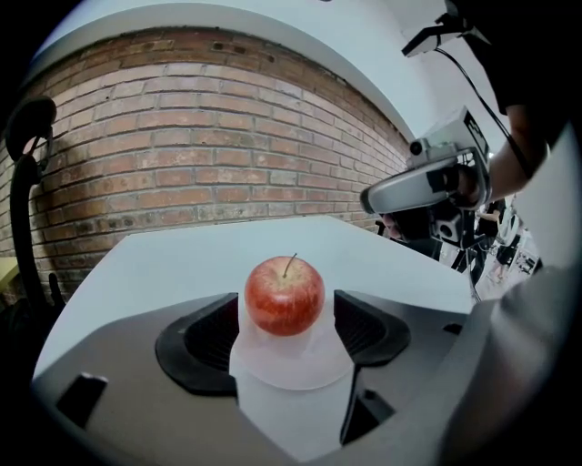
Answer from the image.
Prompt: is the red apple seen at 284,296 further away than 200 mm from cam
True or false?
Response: false

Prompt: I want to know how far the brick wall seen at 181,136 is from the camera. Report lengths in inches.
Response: ~10.9 in

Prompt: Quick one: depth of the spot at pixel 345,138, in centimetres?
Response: ~56.7 cm

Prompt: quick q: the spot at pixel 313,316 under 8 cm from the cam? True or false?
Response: false

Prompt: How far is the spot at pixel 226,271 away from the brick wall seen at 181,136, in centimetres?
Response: ~38.7 cm

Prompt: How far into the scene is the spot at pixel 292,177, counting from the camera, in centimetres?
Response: ~50.0 cm

